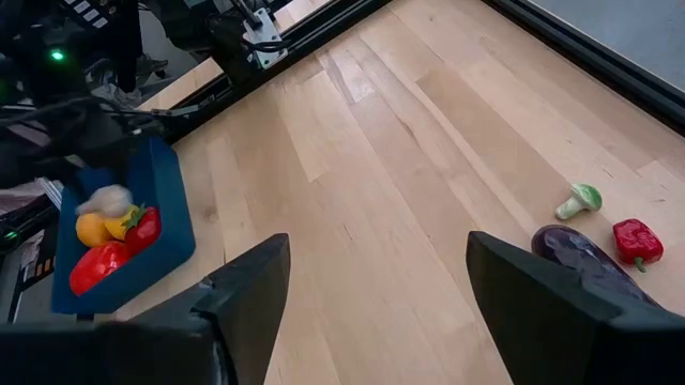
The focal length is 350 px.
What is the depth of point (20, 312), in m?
0.579
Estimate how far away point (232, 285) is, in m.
0.072
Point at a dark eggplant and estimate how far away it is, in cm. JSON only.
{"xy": [584, 262], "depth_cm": 26.1}
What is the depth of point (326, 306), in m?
0.367
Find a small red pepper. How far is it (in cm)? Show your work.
Position in the image: (637, 241)
Edge pixels: (619, 258), (651, 229)
Size in the image = √((651 − 619)² + (258 − 229)²) = 43 px
Real size ≈ 3.1 cm
Depth = focal length × real size / size in the image = 350 × 3.1 / 43 = 25.2 cm
